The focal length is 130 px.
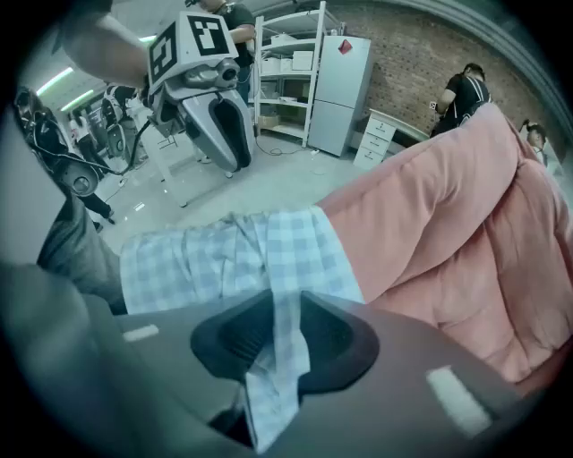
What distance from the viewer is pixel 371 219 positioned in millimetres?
133

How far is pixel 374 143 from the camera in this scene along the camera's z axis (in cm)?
128.8

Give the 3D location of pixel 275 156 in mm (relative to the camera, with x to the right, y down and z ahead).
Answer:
(-186, -803, 1502)

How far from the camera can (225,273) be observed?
3.89 inches

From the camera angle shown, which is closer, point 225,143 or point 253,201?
point 225,143

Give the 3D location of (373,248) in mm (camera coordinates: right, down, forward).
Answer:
(91, 26, 134)

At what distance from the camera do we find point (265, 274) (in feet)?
0.35

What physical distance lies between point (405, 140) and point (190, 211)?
2.52m

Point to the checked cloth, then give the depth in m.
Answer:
(286, 259), 0.114 m

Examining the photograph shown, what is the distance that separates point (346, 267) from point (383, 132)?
1.76 meters

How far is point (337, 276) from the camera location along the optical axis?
0.11m

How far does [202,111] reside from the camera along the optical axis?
10.4 cm

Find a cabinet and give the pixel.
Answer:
(345, 80)

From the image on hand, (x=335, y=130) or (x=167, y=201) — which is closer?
(x=167, y=201)

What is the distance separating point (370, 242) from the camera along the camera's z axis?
13.3 centimetres

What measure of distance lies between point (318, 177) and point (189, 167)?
144.4 centimetres

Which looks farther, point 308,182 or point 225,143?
point 308,182

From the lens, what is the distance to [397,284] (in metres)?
0.20

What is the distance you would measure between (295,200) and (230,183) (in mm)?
606
